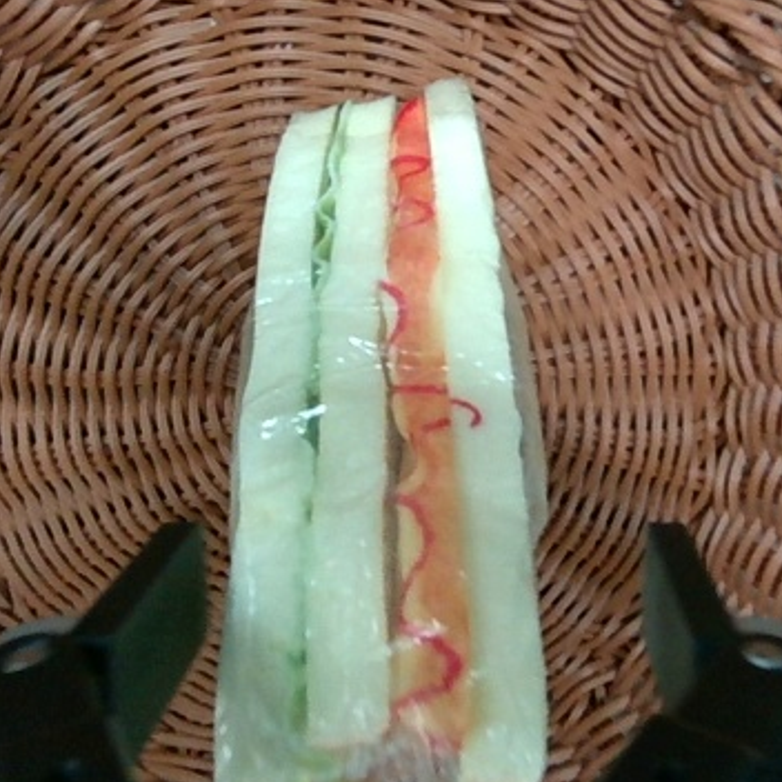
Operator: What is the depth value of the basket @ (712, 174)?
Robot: 8.7 inches
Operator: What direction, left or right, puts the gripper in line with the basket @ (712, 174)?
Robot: right
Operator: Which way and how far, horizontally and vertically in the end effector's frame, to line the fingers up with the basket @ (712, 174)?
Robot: right 2.7 inches / up 2.7 inches
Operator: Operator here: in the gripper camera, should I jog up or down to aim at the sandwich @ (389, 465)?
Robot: up
